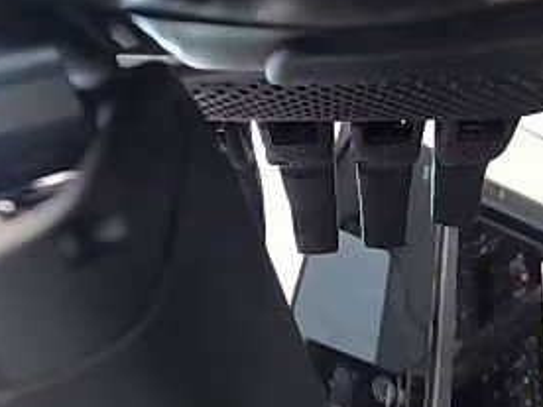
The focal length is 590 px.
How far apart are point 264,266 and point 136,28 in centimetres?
3.7

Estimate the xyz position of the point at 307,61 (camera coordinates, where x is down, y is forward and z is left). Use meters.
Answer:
(-0.016, 0.065, -0.004)

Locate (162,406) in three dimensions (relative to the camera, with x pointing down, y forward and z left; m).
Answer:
(0.023, 0.073, 0.012)

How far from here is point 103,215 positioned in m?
0.067

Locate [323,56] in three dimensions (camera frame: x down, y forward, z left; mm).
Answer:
(-16, 65, -6)

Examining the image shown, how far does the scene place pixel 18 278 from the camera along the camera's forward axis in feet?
0.215

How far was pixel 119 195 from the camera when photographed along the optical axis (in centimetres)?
6.9

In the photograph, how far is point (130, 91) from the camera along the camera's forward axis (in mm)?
69

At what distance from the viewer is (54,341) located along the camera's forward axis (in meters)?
0.068

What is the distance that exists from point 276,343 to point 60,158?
0.125ft

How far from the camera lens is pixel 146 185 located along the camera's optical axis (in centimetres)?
7.1

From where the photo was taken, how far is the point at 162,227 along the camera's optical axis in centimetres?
7.2

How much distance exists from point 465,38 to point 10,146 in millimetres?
50

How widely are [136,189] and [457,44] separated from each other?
4.0cm

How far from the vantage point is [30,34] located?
6.3 centimetres

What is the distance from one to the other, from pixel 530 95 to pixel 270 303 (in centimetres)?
5.3

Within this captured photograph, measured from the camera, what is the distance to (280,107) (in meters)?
0.101
